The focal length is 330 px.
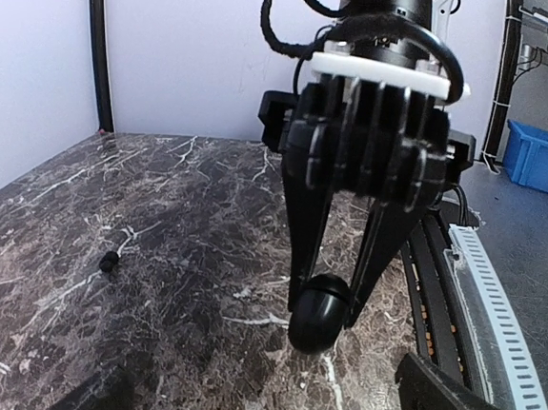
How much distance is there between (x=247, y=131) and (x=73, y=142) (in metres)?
0.46

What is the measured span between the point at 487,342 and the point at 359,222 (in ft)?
0.77

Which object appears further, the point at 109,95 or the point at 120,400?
the point at 109,95

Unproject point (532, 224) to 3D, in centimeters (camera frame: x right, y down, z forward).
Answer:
(44.4, 3.2, 44.0)

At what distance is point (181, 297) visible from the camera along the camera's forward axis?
0.991 feet

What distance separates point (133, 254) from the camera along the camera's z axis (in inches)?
13.93

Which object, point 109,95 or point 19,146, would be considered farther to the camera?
point 109,95

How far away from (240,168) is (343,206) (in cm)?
20.1

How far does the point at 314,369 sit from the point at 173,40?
763 millimetres

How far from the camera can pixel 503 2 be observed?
506 mm

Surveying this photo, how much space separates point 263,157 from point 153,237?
0.31 m

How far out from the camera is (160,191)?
0.49 metres

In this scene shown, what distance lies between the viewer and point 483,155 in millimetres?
679

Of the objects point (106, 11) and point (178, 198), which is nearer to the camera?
point (178, 198)

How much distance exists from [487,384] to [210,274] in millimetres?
291

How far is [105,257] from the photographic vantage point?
0.33 metres

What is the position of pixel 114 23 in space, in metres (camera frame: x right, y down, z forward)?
(-0.416, -0.486, 0.703)

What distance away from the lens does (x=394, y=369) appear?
23.7cm

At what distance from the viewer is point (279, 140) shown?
0.489 feet

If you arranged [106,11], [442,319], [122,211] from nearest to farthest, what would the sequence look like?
[442,319]
[122,211]
[106,11]

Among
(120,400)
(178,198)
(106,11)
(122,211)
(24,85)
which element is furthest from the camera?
(106,11)

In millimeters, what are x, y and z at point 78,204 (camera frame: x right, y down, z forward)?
(-302, -2, 445)

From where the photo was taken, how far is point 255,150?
2.168 feet
